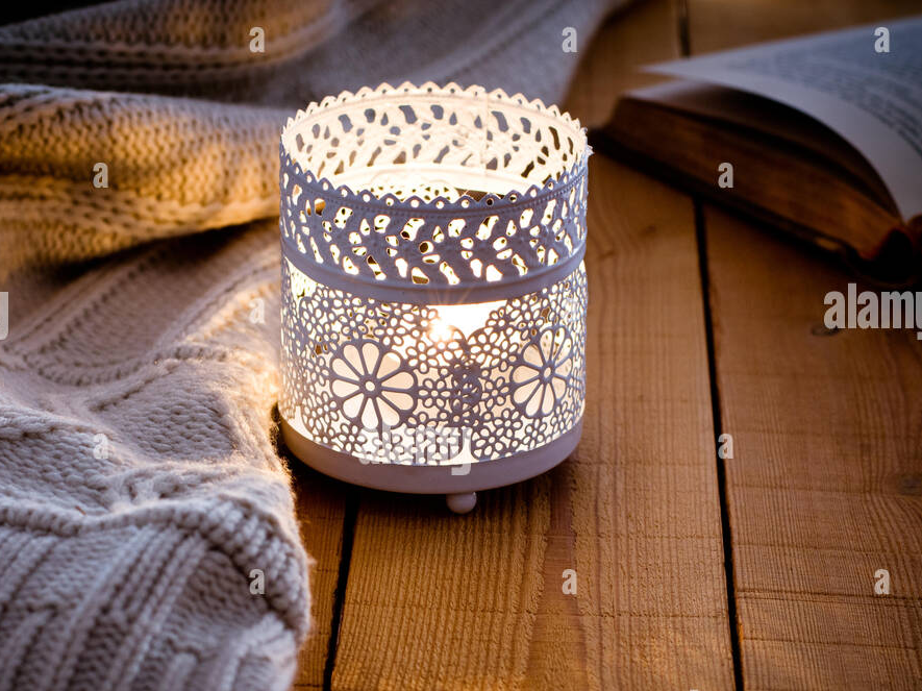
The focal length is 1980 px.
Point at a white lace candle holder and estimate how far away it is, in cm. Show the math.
Location: (433, 286)
Endpoints: (433, 87), (433, 489)
Apparent span = 489 − 87 = 402 px
Actual span ≈ 10.1 cm
Distance from the camera = focal length × actual span / apparent span = 1980 × 10.1 / 402 = 49.7 cm
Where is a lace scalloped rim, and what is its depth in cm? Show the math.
Location: (416, 199)
Endpoints: (278, 145), (592, 150)
Apparent span = √((592 − 278)² + (150 − 145)²) = 314 px
Actual span ≈ 7.7 cm
Distance from the camera = focal length × actual span / apparent span = 1980 × 7.7 / 314 = 48.6 cm
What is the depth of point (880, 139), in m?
0.629
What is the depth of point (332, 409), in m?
0.503
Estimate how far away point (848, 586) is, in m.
0.494
